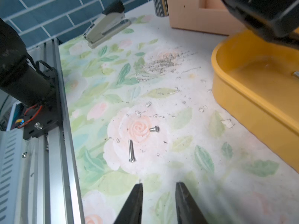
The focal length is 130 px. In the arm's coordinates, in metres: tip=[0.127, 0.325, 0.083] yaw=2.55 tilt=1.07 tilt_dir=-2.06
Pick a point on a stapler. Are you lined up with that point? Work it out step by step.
Stapler: pixel (109, 25)
Where the gripper would land, going straight down: (168, 195)
Gap right in the picture ≈ -0.154 m
Gap up in the picture ≈ 0.414 m
Picture right, in the arm's axes = (cos(yaw), sin(yaw)) = (cos(2.55), sin(2.55)) = (-0.830, 0.558)
Picture up, in the arm's axes = (-sin(yaw), cos(yaw)) = (-0.558, -0.830)
Move = gap right × picture right + gap up × picture up = -0.154 × (-0.830, 0.558) + 0.414 × (-0.558, -0.830) = (-0.103, -0.430) m
Target = tip + move = (0.127, 0.325) + (-0.103, -0.430) = (0.024, -0.105) m
Length of the move = √((-0.103)² + (-0.430)²) = 0.442 m
Lined up (within 0.02 m)? 0.442 ≥ 0.02, so no
